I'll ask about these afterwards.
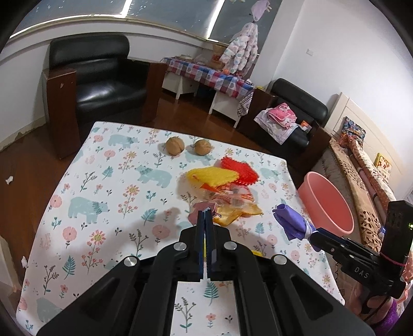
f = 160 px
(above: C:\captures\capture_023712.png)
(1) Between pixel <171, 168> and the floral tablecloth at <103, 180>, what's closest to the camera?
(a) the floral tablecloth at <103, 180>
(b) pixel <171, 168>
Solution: (a) the floral tablecloth at <103, 180>
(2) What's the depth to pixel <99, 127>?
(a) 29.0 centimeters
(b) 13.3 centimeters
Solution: (a) 29.0 centimeters
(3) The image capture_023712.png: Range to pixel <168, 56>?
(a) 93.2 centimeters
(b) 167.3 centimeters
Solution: (b) 167.3 centimeters
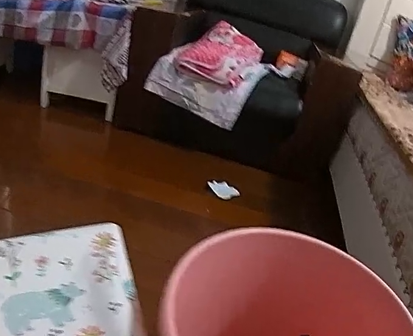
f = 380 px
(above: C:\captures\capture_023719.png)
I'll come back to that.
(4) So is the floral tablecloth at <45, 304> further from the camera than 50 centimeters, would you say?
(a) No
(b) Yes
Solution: (a) No
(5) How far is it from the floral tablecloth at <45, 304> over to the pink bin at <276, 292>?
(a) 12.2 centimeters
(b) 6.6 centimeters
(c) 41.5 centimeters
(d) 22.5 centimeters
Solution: (d) 22.5 centimeters
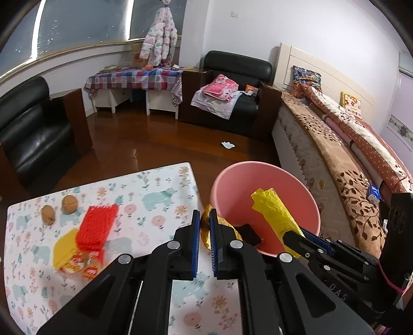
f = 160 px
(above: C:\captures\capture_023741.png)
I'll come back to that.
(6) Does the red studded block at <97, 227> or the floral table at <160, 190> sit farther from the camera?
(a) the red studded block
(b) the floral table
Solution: (b) the floral table
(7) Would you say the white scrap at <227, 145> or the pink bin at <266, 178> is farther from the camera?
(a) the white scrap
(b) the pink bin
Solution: (a) the white scrap
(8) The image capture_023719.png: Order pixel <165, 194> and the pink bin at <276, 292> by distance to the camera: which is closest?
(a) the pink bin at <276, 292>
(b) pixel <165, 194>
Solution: (a) the pink bin at <276, 292>
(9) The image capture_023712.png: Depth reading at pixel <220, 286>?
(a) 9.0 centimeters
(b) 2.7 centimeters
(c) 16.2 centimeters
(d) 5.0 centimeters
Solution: (c) 16.2 centimeters
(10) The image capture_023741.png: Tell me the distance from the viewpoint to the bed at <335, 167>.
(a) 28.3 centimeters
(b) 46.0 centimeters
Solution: (b) 46.0 centimeters
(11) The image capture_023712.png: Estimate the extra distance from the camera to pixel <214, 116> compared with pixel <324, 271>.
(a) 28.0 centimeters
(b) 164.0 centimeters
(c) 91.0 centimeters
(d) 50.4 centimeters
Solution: (b) 164.0 centimeters
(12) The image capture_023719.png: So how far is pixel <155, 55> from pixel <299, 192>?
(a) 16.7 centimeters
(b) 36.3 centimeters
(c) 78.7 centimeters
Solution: (c) 78.7 centimeters
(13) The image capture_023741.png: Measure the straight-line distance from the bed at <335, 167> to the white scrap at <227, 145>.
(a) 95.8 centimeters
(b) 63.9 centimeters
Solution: (a) 95.8 centimeters
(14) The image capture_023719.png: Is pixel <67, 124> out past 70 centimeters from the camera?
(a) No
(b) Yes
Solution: (b) Yes
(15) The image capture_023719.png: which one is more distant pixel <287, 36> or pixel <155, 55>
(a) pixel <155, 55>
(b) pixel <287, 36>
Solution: (b) pixel <287, 36>
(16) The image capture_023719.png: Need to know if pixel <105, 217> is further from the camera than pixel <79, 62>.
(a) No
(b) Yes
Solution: (a) No
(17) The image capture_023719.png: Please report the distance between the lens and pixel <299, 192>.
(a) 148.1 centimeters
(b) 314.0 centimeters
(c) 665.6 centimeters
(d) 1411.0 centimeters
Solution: (a) 148.1 centimeters
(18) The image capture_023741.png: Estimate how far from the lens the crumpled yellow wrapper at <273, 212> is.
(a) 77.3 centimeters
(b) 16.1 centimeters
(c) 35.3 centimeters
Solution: (b) 16.1 centimeters
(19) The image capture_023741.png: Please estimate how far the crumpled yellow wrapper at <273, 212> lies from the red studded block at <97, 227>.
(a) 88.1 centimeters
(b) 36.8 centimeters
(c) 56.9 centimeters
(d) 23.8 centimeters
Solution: (d) 23.8 centimeters
